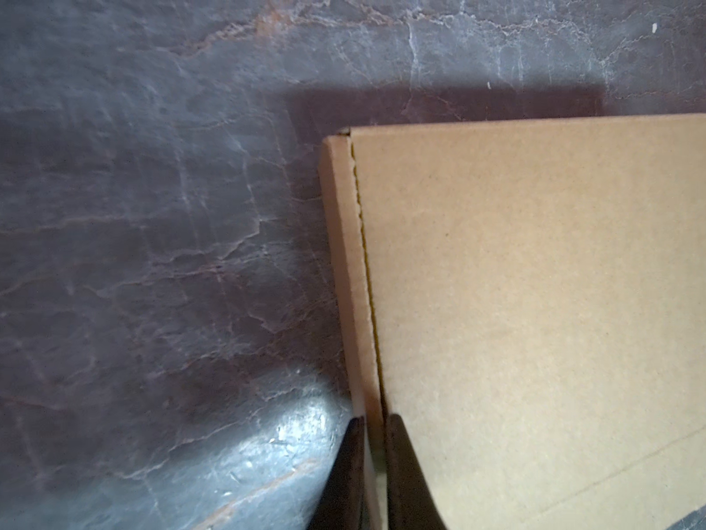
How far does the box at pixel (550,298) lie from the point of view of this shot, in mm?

The depth is 112mm.

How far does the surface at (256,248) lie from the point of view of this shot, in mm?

The depth is 119mm.

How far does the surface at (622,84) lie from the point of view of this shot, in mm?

The depth is 190mm.

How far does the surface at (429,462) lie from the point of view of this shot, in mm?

The depth is 103mm.

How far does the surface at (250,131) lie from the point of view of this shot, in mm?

The depth is 117mm.

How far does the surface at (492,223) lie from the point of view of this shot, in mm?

The depth is 104mm.

